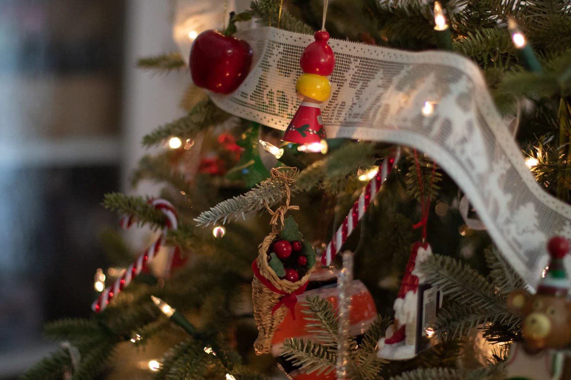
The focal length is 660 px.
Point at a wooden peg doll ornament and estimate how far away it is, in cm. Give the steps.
Pixel: (312, 95)
Edges: (304, 149), (321, 30)
Span in pixels = √((321 − 304)² + (149 − 30)²) = 120 px
Actual span ≈ 7.4 cm
Depth = focal length × actual span / span in pixels = 660 × 7.4 / 120 = 40.7 cm
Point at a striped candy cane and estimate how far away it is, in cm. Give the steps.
Pixel: (141, 257)
Edges: (98, 312), (171, 205)
Span in pixels = √((171 − 98)² + (312 − 205)²) = 130 px
Actual span ≈ 10.4 cm
Depth = focal length × actual span / span in pixels = 660 × 10.4 / 130 = 52.8 cm
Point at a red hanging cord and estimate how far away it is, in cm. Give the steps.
Pixel: (422, 200)
Edges: (414, 149), (424, 241)
Span in pixels = √((424 − 414)² + (241 − 149)²) = 93 px
Actual span ≈ 5.8 cm
Depth = focal length × actual span / span in pixels = 660 × 5.8 / 93 = 41.2 cm
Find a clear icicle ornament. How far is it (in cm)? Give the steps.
Pixel: (344, 314)
Edges: (340, 379), (347, 250)
Span in pixels = √((347 − 340)² + (379 − 250)²) = 129 px
Actual span ≈ 8.1 cm
Depth = focal length × actual span / span in pixels = 660 × 8.1 / 129 = 41.4 cm
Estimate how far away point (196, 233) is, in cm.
52.1
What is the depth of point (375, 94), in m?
0.396
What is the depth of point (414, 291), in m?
0.396
